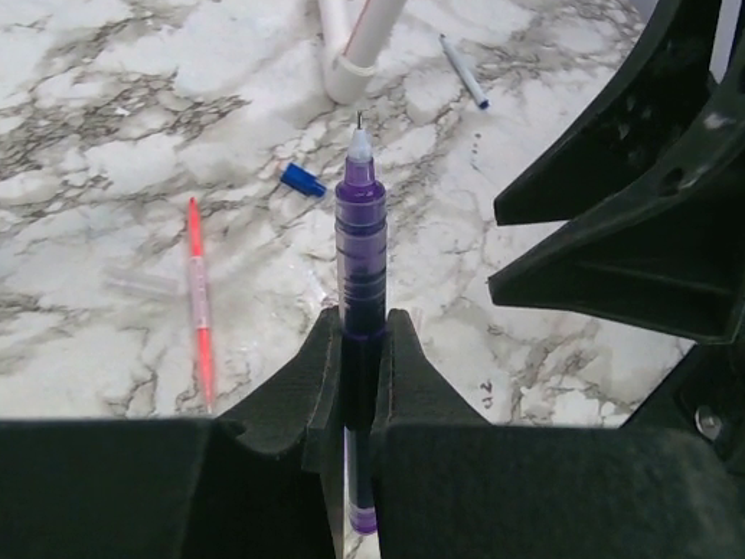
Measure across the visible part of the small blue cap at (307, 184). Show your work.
Physical size ≈ 3.5 cm
Endpoints: (284, 170), (325, 195)
Size in the image = √((325 − 284)² + (195 − 170)²) = 48 px
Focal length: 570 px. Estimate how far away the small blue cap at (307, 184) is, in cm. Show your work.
Depth = focal length × physical size ÷ size in the image = 570 × 3.5 ÷ 48 = 41.6 cm
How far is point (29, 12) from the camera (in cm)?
39.6
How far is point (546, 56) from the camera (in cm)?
61.4
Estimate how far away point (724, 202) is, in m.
0.16
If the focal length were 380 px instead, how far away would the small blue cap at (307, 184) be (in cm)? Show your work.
Depth = focal length × physical size ÷ size in the image = 380 × 3.5 ÷ 48 = 27.7 cm
